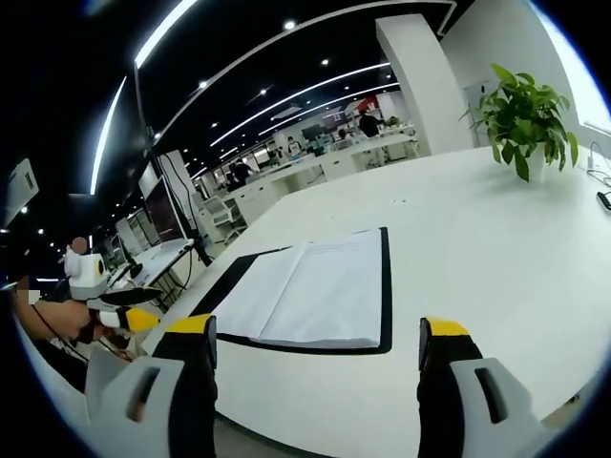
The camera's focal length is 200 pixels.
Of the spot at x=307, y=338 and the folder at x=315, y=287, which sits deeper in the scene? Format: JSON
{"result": "folder at x=315, y=287"}
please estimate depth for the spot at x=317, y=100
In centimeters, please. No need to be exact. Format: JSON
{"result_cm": 540}
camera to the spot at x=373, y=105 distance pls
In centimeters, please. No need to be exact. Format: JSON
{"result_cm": 545}
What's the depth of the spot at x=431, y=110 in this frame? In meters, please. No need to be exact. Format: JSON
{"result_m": 1.96}
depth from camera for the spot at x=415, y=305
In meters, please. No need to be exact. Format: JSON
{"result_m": 0.25}
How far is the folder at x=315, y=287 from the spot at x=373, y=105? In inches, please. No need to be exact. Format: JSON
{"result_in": 274}
